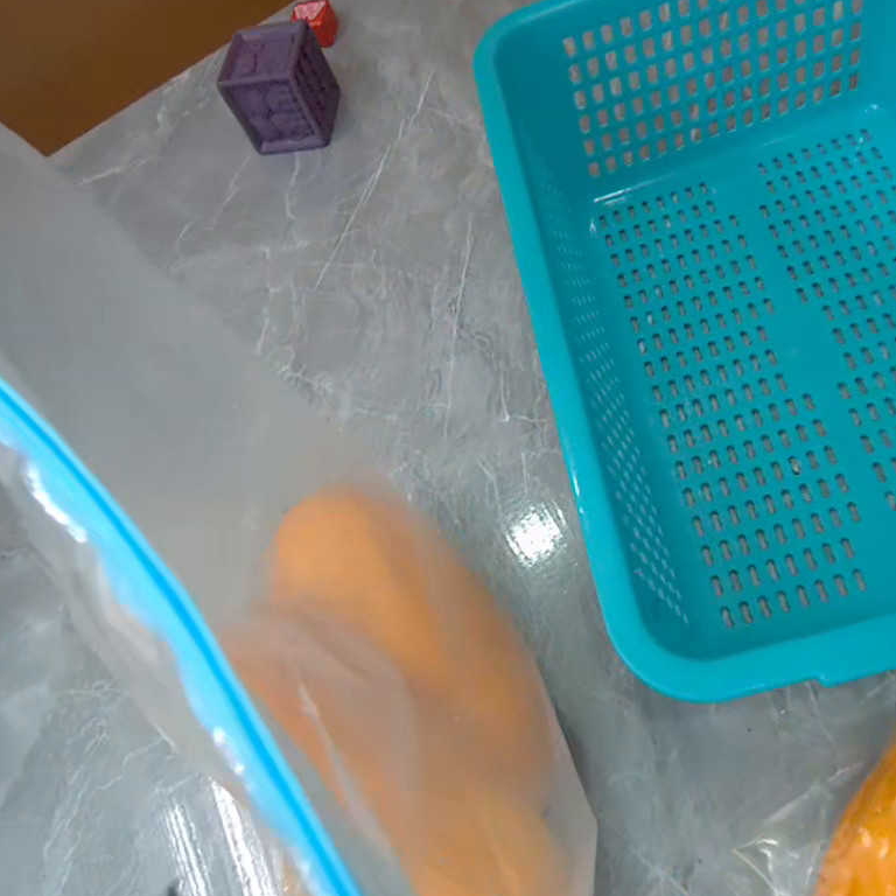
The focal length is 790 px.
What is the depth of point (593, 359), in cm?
36.2
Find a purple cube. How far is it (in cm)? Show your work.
Location: (278, 85)
Opposite edges: (232, 111), (328, 66)
Size in the image = sqrt((328 - 232)**2 + (111 - 66)**2) = 106 px
True size ~ 7.2 cm
Distance = focal length * true size / size in the image = 790 * 7.2 / 106 = 53.7 cm
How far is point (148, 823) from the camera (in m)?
0.387
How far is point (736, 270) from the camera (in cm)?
44.7
